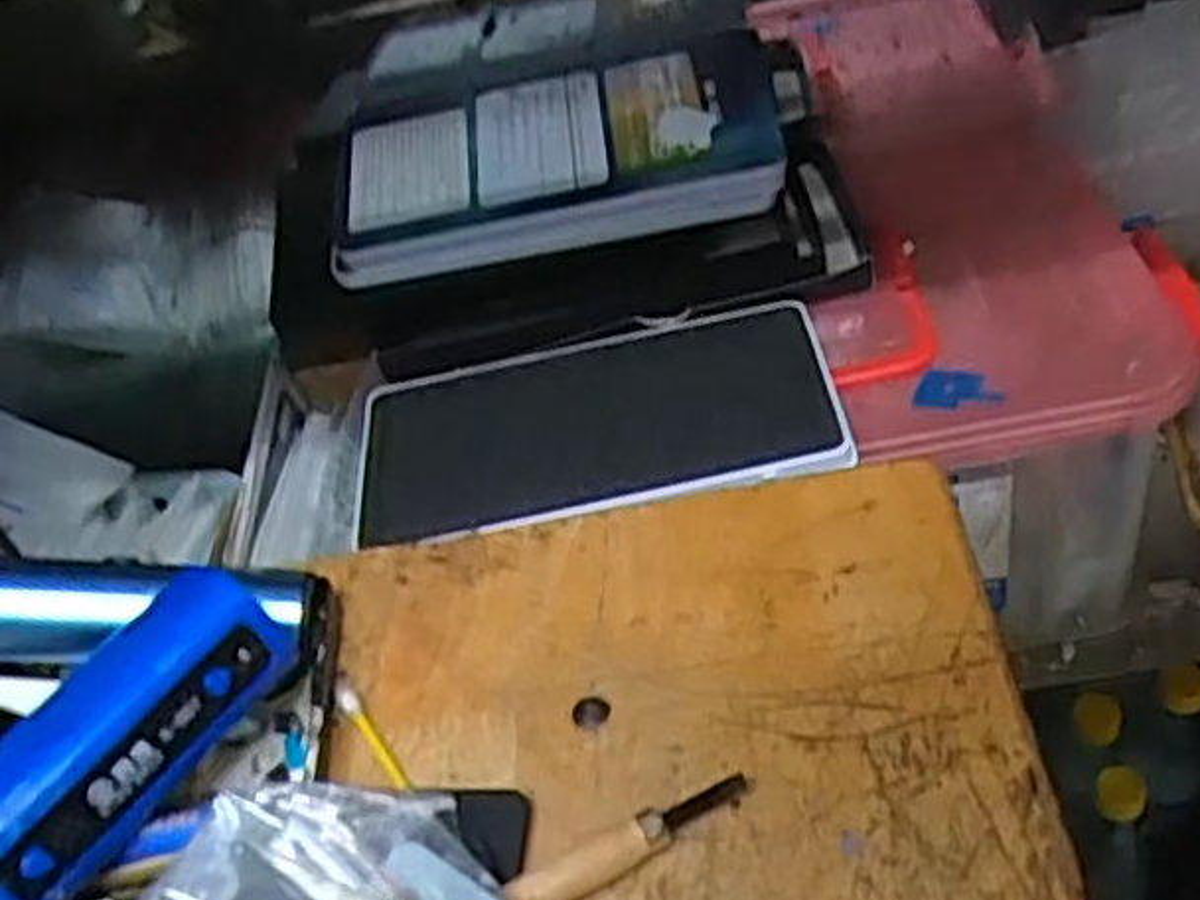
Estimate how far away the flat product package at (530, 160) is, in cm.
51.5
